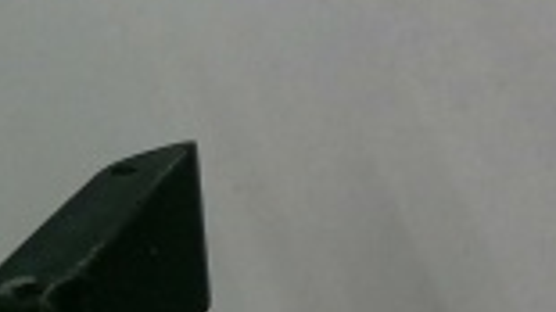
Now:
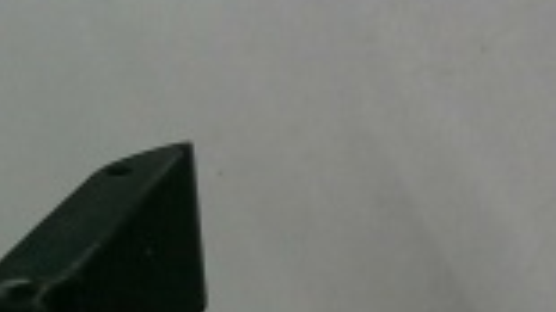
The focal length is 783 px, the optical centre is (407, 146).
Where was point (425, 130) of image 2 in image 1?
[439, 160]
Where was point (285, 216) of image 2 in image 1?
[296, 234]
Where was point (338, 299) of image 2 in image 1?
out of view
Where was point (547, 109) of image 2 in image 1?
out of view
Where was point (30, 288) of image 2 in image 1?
on the gripper
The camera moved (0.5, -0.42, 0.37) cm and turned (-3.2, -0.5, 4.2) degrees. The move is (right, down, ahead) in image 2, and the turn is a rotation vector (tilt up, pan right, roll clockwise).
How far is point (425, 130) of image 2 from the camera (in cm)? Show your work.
In image 1: (439, 160)
Lens distortion: small
Corrected for the turn = (439, 160) rotated by (3.2, 0.5, -4.2) degrees = (445, 114)
Parallax in x = 445 - 425 = 20 px
Pixels from centre = 445 - 407 = 38 px
Depth = (focal length * move right - pixels from centre * move ahead) / parallax = (783 * 0.5 - 38 * 0.37) / 20 = (391.5 - 14.06) / 20 = 377.44 / 20 = 18.9 cm
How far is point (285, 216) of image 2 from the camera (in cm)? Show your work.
In image 1: (296, 234)
Lens distortion: small
Corrected for the turn = (296, 234) rotated by (3.2, 0.5, -4.2) degrees = (309, 197)
Parallax in x = 309 - 285 = 24 px
Pixels from centre = 309 - 407 = -98 px
Depth = (focal length * move right - pixels from centre * move ahead) / parallax = (783 * 0.5 - (-98) * 0.37) / 24 = (391.5 - (-36.26)) / 24 = 427.76 / 24 = 17.8 cm
